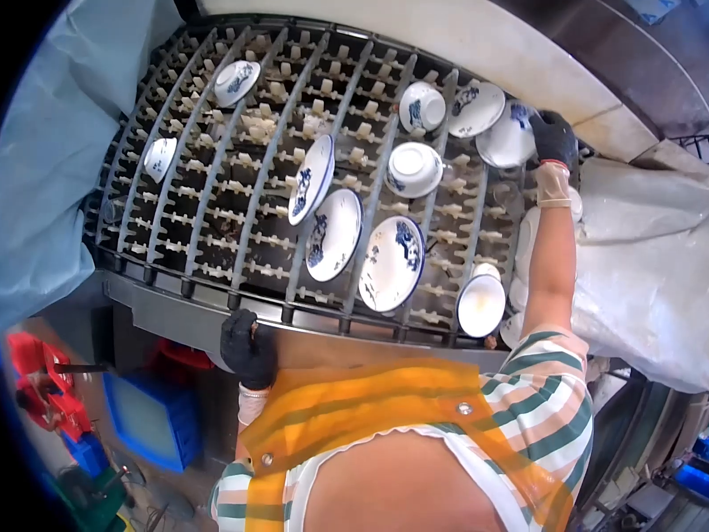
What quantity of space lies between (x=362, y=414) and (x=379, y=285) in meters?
0.255

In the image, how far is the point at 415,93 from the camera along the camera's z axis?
429mm

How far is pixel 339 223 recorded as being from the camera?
0.435m

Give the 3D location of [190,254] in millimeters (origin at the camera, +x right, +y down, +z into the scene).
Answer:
(-301, -20, 432)

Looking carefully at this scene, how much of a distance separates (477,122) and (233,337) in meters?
0.572

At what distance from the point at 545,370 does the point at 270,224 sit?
851 millimetres

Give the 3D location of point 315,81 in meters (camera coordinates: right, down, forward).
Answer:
(-0.098, -0.389, 0.482)

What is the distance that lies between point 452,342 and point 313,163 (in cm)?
41.4

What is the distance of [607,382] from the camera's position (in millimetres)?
1283

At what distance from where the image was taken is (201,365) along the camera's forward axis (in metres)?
1.039

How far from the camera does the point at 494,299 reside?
17.56 inches

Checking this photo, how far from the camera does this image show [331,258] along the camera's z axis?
0.430 metres

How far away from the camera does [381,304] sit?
1.388 ft

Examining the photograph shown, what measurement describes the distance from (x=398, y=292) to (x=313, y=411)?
22.6 centimetres

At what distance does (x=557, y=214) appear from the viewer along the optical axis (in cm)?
32.0

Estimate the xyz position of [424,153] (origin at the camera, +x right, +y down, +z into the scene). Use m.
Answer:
(0.119, -0.199, 0.440)

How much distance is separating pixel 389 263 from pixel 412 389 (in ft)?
0.786

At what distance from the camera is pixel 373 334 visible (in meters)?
0.498
